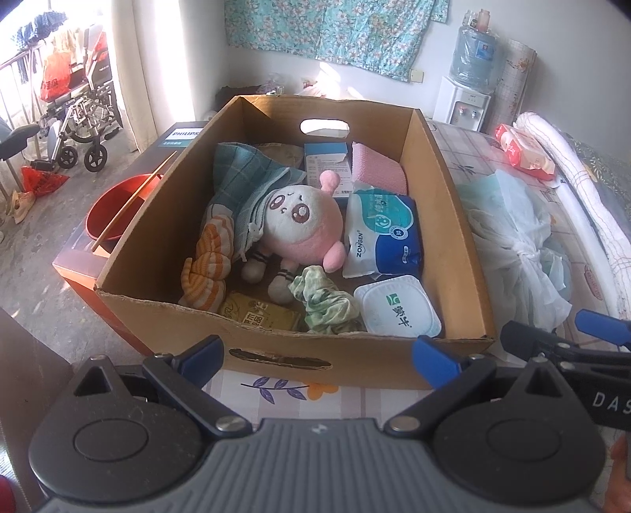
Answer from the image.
Find a teal checked cloth and give the pixel. column 245, row 178
Where in the image do you see a cardboard box, and how far from the camera (in inches)? column 454, row 205, 9.3 inches
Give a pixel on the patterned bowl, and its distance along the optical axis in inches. I don't see the patterned bowl anywhere in the frame.
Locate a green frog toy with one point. I don't see the green frog toy anywhere in the frame.
How far back from the lens is the pink sponge, in inches? about 15.3 inches
Give a pixel on the pink plush toy, and its distance along the optical axis in inches. column 304, row 225, 11.1 inches
